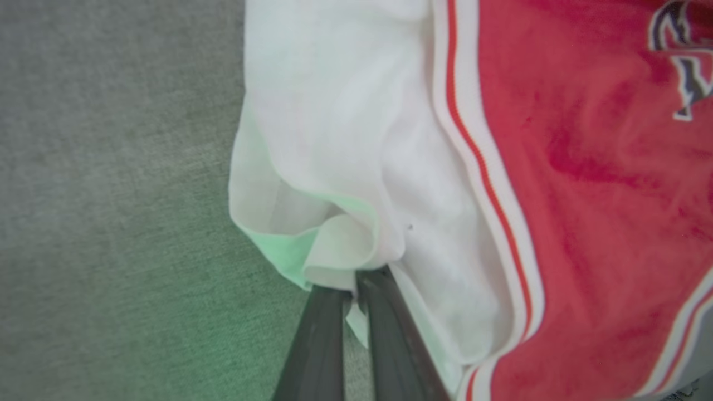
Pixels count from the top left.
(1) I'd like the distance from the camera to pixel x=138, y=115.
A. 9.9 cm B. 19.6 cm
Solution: A.
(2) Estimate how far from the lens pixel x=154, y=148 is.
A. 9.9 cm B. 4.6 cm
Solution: A.
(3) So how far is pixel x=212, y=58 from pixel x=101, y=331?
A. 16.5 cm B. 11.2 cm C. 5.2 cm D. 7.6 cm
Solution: B.
